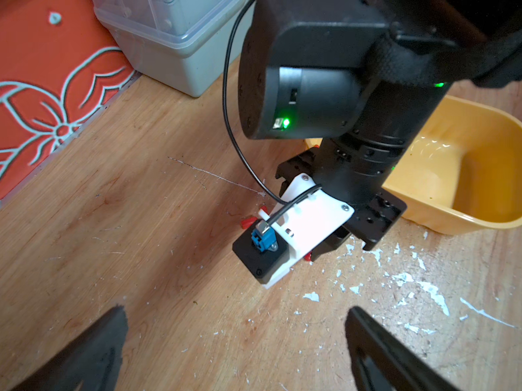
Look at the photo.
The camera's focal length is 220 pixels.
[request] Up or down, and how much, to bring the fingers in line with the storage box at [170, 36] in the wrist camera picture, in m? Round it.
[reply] 0.13 m up
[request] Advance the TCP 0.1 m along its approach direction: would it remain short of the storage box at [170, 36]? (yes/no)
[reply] yes
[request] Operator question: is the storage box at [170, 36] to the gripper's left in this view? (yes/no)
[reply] yes
